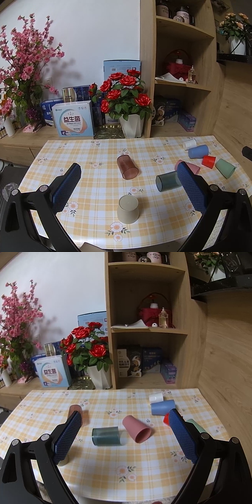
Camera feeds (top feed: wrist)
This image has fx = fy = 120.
Which is farther out, the dark teal cup located at (168,181) or the rose pot located at (131,126)?
rose pot
Which is farther out, the brown translucent cup located at (127,167) or the beige cup located at (128,209)?
brown translucent cup
Which is farther out, the box located at (75,122) or the checked table located at (94,151)?
box
